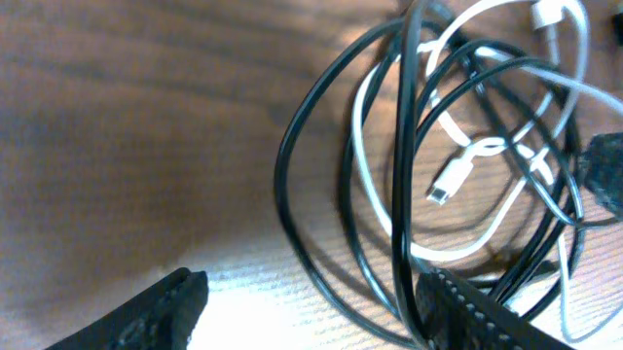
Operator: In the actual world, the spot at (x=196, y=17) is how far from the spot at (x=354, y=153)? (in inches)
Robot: 3 inches.
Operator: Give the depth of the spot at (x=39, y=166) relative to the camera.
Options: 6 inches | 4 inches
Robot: 4 inches
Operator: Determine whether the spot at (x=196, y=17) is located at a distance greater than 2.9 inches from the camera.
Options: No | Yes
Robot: Yes
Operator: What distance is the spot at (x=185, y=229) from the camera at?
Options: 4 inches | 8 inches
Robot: 4 inches
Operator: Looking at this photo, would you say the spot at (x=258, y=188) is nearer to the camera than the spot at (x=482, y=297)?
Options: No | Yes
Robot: No
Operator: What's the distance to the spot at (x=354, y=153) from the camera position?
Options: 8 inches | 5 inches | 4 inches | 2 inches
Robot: 5 inches
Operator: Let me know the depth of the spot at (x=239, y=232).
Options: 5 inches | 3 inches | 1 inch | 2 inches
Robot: 5 inches
